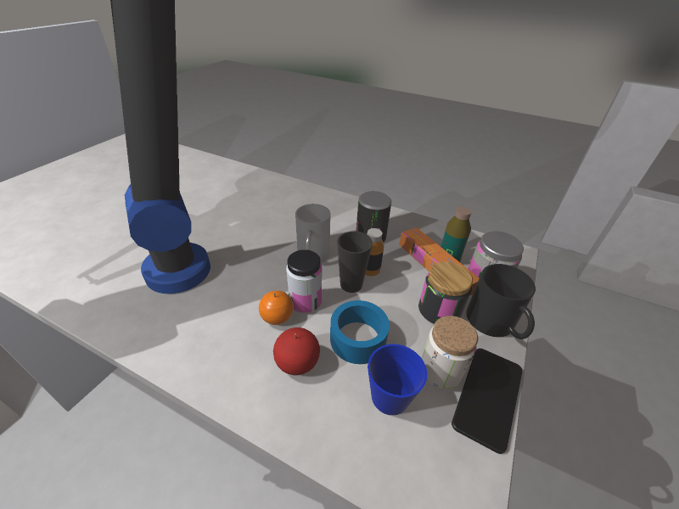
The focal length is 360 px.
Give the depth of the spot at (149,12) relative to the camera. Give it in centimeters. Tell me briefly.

The depth of the spot at (149,12) is 45.2 cm.

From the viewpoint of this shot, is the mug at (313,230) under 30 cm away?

no

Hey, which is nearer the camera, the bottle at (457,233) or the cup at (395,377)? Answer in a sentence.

In the depth comparison of the bottle at (457,233) and the cup at (395,377), the closer one is the cup.

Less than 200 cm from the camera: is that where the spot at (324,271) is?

yes

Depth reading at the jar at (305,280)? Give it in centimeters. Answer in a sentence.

In this image, the depth of the jar at (305,280) is roughly 61.5 cm.

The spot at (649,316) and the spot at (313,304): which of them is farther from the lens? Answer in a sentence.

Ranking the spot at (649,316) and the spot at (313,304) by depth, the farther comes out as the spot at (649,316).

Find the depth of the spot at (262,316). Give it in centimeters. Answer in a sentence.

The range from the camera to the spot at (262,316) is 63.0 cm.

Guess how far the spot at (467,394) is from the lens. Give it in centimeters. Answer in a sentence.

The distance from the camera to the spot at (467,394) is 55.6 cm.

